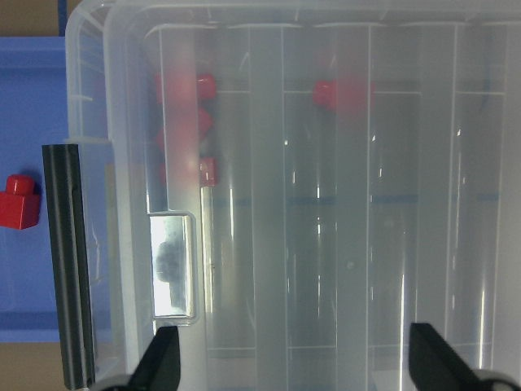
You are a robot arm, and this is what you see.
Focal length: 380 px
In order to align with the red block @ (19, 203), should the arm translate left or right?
left
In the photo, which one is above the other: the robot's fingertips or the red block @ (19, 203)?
the red block @ (19, 203)
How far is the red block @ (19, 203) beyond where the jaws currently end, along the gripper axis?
24.9 cm
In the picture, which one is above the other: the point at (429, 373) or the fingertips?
the fingertips
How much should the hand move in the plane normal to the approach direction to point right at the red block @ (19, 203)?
27.8 cm left / 2.3 cm up
